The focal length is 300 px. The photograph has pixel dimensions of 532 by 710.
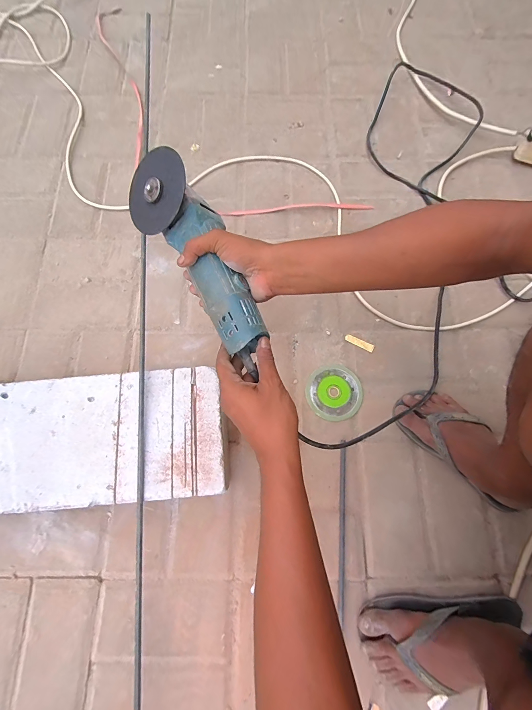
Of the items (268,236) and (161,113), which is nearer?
(268,236)

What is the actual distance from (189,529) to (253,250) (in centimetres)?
45.2

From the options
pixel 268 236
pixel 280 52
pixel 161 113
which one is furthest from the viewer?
pixel 280 52

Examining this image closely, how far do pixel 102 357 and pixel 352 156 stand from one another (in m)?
0.73

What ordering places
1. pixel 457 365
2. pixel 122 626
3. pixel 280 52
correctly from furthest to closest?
pixel 280 52
pixel 457 365
pixel 122 626

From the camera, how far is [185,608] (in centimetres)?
46.1

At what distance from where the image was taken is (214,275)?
1.147 feet

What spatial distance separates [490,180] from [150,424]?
905 millimetres

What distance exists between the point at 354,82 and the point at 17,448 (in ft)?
3.61

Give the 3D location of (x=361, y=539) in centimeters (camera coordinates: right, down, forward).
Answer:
(15.8, 30.7, 49.2)

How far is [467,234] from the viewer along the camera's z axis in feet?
0.95

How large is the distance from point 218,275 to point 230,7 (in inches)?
44.03

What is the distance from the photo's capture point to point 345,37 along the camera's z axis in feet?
2.71

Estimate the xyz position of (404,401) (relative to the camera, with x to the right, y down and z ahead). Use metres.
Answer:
(0.252, 0.084, 0.536)

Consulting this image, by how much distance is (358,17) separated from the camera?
33.18 inches

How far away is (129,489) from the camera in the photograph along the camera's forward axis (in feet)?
1.43

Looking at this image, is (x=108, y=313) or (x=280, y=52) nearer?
(x=108, y=313)

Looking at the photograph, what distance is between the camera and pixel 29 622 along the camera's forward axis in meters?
0.46

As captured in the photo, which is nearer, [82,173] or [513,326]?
[513,326]

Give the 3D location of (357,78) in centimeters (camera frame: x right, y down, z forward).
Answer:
(24.0, -72.6, 77.5)

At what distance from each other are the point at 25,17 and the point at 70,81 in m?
0.30

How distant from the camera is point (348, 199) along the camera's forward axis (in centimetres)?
67.7

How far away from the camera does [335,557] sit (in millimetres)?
488
